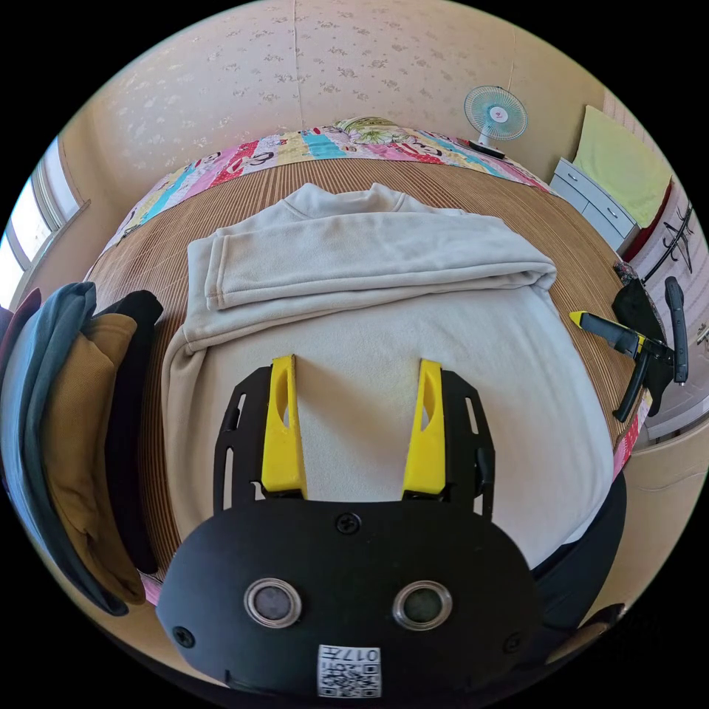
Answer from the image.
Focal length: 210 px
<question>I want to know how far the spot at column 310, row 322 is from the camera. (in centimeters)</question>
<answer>roughly 22.4 cm</answer>
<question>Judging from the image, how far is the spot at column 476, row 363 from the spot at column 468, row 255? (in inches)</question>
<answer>roughly 5.7 in</answer>
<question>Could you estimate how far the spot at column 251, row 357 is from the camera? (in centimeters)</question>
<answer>roughly 20.6 cm</answer>
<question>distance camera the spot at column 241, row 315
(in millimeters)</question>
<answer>roughly 207 mm</answer>
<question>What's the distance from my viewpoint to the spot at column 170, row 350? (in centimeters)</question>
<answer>roughly 17.7 cm</answer>
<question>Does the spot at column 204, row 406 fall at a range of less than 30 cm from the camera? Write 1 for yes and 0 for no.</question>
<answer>1</answer>
